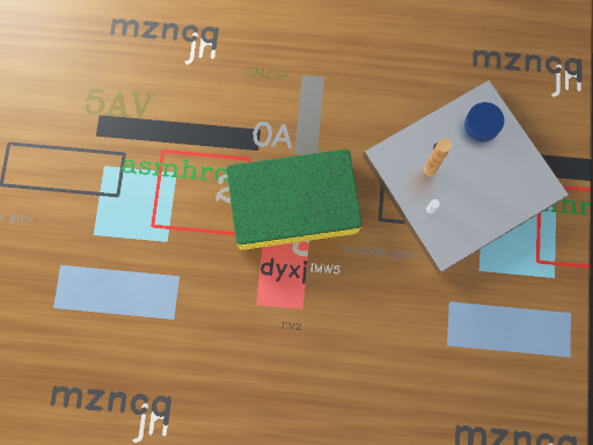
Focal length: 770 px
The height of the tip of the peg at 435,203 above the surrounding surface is 20 mm.
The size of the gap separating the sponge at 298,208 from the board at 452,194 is 13 mm.
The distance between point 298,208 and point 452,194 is 128 mm.
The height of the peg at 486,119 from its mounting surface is 12 mm.
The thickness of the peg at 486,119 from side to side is 30 mm.
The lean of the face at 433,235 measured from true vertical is 90 deg.
